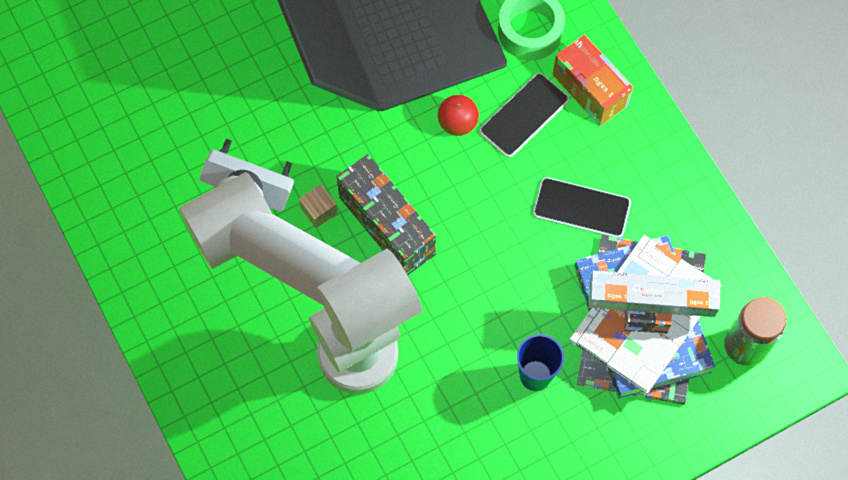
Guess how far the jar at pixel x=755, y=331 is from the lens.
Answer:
Depth: 2.35 m.
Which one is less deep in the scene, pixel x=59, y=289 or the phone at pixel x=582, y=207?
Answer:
The phone at pixel x=582, y=207 is in front.
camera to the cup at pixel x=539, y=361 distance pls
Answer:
About 2.48 m.
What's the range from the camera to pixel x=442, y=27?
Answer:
Somewhere near 2.67 m.
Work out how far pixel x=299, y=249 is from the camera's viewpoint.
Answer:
It's about 2.06 m away.
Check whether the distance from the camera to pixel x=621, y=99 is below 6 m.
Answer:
Yes.
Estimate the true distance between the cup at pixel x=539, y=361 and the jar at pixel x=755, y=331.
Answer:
They're about 0.34 m apart.
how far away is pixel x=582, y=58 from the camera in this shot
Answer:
The depth is 2.58 m.
